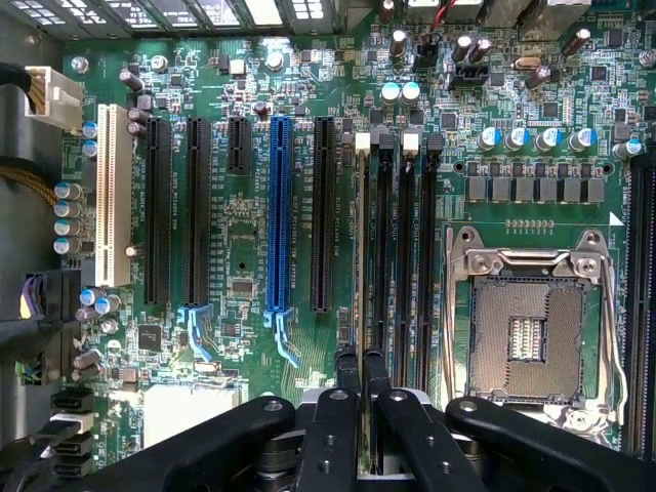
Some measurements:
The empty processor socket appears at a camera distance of 7.3 inches.
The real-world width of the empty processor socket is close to 1.9 inches.
